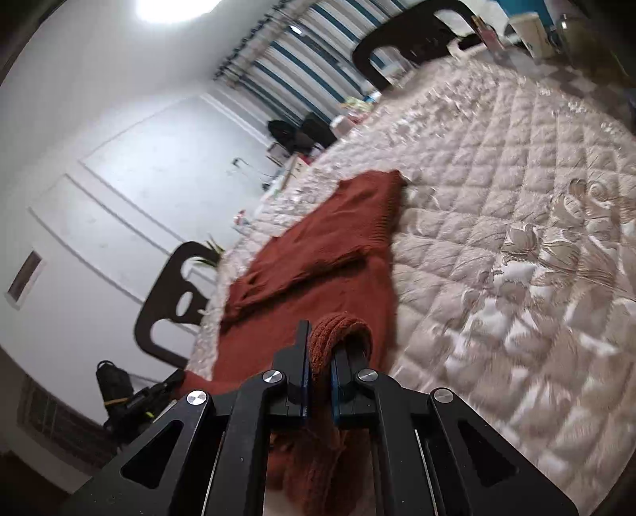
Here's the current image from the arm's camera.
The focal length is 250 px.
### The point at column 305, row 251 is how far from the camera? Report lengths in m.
0.30 m

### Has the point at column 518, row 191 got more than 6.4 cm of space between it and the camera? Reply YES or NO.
YES

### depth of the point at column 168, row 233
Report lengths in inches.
67 in

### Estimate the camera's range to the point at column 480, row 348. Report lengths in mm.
112 mm

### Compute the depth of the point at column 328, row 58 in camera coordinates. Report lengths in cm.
290 cm

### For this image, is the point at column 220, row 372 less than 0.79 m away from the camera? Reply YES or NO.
YES

